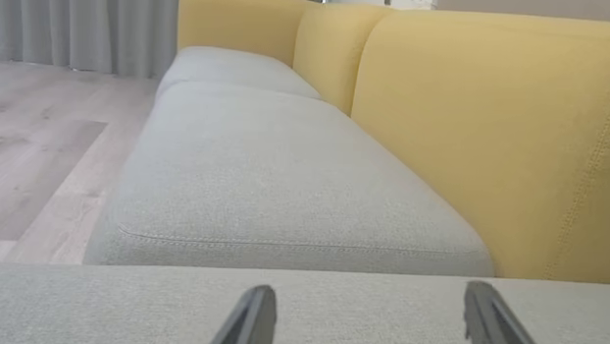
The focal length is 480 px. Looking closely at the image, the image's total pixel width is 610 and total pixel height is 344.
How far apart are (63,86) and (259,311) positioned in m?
3.250

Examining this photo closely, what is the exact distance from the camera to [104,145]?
2.012 m

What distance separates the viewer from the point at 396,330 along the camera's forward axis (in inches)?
14.21

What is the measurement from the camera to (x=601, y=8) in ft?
3.391

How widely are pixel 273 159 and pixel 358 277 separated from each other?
0.364 m

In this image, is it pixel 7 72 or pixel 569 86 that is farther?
pixel 7 72

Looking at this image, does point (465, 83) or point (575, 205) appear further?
point (465, 83)

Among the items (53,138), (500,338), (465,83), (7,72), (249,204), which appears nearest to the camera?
(500,338)

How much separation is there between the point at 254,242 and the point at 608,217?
485 mm

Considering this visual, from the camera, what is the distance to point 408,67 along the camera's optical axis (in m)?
1.235

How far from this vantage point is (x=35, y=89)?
279.0 cm

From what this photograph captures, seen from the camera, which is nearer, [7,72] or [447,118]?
[447,118]

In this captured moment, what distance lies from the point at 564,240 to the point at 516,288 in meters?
0.218

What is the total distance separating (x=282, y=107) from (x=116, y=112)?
1.566 m

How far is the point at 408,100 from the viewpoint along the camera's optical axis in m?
1.204

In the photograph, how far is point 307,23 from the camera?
8.377ft

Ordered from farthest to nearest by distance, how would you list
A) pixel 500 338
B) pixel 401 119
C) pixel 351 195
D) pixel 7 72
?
1. pixel 7 72
2. pixel 401 119
3. pixel 351 195
4. pixel 500 338

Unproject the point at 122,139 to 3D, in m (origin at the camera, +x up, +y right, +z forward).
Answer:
(0.126, -0.756, 2.161)

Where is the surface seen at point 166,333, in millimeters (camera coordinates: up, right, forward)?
(-112, -96, 332)

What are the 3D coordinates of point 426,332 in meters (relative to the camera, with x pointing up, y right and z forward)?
(-0.127, 0.096, 0.362)

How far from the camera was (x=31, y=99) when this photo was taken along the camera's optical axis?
256.5 cm

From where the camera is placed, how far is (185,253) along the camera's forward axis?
0.578 metres

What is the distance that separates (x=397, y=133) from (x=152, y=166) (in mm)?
673
